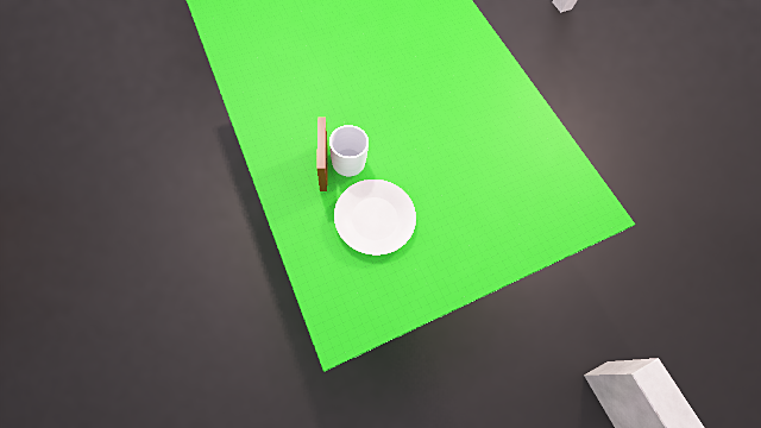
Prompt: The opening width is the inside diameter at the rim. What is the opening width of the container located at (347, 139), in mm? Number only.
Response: 95

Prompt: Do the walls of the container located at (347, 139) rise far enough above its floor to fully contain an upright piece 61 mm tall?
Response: Yes

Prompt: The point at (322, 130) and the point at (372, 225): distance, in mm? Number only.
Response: 286

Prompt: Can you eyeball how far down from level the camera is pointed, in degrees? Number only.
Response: 66

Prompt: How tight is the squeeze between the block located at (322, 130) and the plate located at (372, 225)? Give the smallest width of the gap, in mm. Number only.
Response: 45

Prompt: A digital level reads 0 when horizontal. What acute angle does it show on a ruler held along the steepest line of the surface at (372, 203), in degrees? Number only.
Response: 1

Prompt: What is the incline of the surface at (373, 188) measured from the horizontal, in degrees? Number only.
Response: 25

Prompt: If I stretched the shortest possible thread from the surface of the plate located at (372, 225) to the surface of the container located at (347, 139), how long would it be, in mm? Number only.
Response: 32

